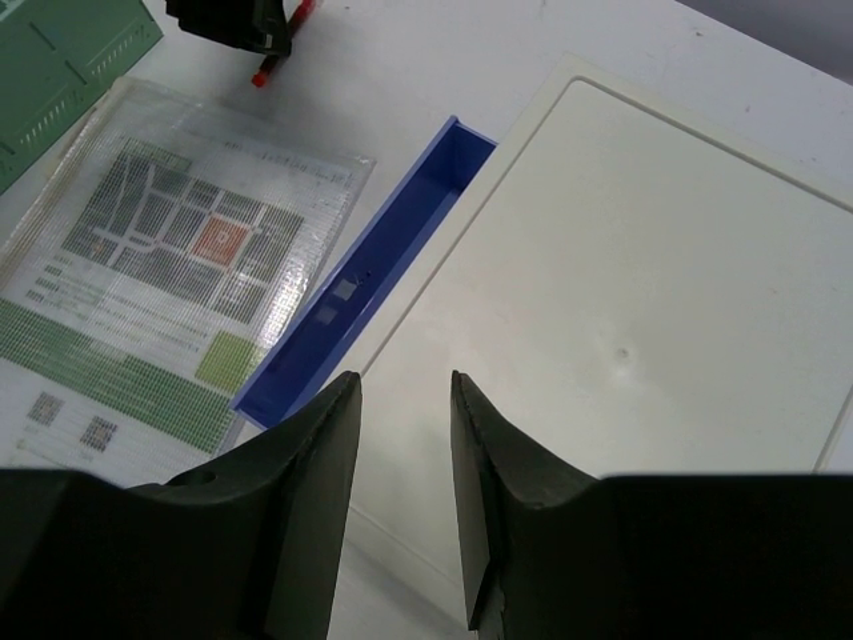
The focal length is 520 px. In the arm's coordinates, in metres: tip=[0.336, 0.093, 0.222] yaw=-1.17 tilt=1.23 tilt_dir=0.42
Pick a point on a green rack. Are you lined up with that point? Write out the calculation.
Green rack: at (67, 50)
Where the gripper would land if it went straight down: (414, 414)
Offset right in the image ~ -0.285 m
Offset up in the image ~ 0.302 m
Image right, in the arm's axes = (cos(yaw), sin(yaw)) = (cos(-1.17), sin(-1.17)) = (0.390, -0.921)
Image up, in the arm's axes = (-sin(yaw), cos(yaw)) = (0.921, 0.390)
Move = offset right * image right + offset up * image up = -0.285 * (0.390, -0.921) + 0.302 * (0.921, 0.390) = (0.167, 0.380) m
New position = tip + move = (0.336, 0.093) + (0.167, 0.380) = (0.503, 0.473) m
Length of the move = sqrt(0.167**2 + 0.380**2) = 0.415 m
Lined up (within 0.02 m)? 0.415 >= 0.02, so no
